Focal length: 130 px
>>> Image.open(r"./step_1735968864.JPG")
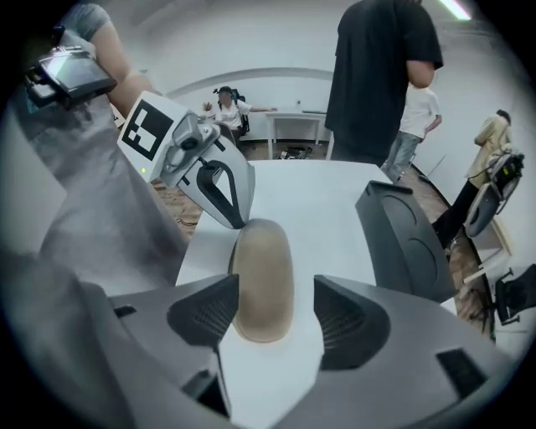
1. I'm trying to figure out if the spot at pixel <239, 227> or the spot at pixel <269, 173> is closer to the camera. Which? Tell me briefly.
The spot at pixel <239, 227>, it seems.
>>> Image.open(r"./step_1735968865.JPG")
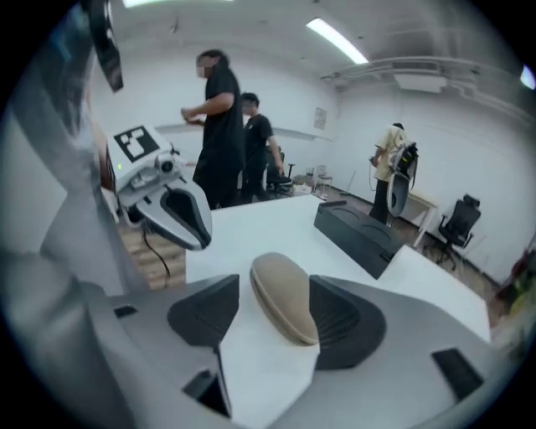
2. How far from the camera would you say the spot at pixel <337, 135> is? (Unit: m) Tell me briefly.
About 3.087 m from the camera.
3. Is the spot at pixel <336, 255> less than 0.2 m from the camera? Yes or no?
No
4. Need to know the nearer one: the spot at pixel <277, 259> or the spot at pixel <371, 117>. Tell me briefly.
Pretty sure it's the spot at pixel <277, 259>.
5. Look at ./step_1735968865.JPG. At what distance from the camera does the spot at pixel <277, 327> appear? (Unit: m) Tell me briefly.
It's about 0.149 m away.
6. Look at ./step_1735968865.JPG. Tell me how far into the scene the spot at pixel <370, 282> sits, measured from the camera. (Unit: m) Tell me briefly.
About 0.213 m.
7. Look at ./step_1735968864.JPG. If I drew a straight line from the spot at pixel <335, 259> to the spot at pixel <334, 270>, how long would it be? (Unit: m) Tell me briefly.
Estimated: 0.020 m.
